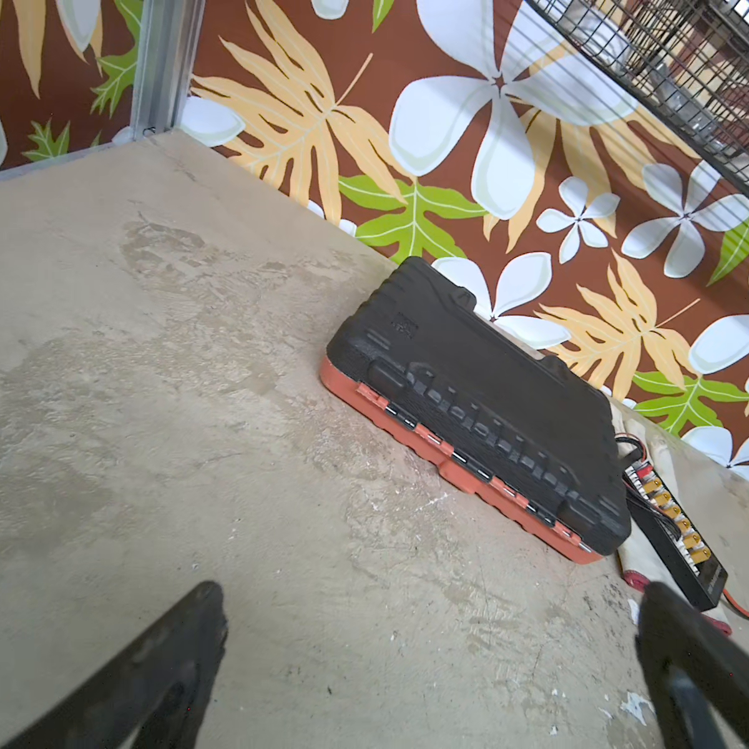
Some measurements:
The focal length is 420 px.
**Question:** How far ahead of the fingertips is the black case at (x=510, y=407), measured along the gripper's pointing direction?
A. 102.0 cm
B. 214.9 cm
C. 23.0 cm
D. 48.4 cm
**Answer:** C.

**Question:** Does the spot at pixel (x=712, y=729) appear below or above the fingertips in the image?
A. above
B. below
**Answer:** B.

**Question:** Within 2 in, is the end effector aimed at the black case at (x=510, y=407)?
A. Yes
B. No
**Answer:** B.

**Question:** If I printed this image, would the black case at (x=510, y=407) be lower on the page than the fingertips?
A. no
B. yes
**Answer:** A.

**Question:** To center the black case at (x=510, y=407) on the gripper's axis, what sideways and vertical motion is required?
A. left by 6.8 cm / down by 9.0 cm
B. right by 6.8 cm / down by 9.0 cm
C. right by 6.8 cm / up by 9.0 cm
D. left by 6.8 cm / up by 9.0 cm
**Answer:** B.

